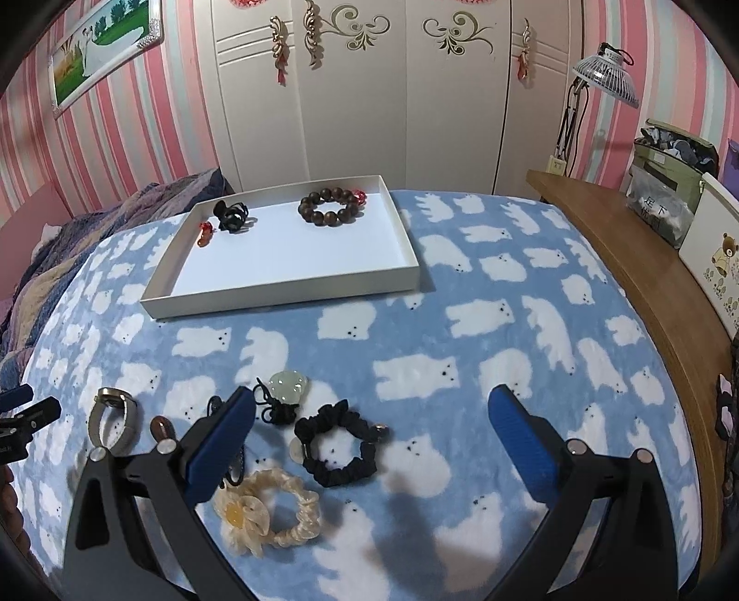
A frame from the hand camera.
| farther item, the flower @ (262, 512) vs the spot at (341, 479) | The spot at (341, 479). |
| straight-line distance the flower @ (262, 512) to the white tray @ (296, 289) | 8 inches. |
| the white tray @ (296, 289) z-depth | 11 inches. |
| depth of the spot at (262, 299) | 11 inches. |
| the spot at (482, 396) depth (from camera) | 9 inches. |
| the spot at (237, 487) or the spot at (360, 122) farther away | The spot at (360, 122). |
